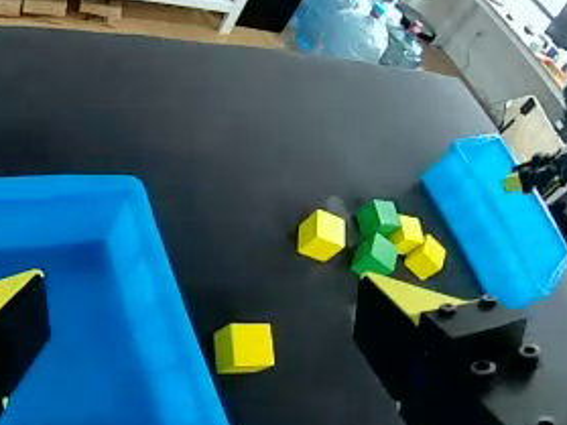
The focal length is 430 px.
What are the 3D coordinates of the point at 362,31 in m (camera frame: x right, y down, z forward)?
(0.352, -0.729, 1.651)

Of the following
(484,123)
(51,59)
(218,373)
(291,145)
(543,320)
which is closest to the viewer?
(218,373)

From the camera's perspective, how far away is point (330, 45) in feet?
5.765

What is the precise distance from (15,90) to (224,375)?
11.07 inches

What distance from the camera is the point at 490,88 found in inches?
116.02

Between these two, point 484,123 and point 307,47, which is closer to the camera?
point 484,123

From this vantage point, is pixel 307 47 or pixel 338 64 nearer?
pixel 338 64

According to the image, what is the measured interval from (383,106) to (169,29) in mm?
1253

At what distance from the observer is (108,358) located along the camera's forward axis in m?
0.244

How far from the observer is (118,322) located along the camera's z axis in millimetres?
259

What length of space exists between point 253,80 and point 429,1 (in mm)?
3289

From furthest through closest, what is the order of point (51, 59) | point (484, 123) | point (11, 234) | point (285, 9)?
point (285, 9) → point (484, 123) → point (51, 59) → point (11, 234)

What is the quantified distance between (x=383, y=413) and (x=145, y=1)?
1.573 m

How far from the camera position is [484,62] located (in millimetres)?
2923

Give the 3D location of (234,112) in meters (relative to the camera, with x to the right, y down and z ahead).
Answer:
(-0.049, -0.101, 0.427)

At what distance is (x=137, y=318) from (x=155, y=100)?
21.8 centimetres

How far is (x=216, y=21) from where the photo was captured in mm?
1740

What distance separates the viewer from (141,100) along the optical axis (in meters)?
0.368

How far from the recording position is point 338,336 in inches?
13.90

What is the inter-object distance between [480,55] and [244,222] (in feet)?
10.609

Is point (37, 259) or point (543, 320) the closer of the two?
point (37, 259)

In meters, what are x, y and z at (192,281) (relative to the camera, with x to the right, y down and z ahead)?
(-0.065, 0.052, 0.307)

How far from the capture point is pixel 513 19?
2.393 metres
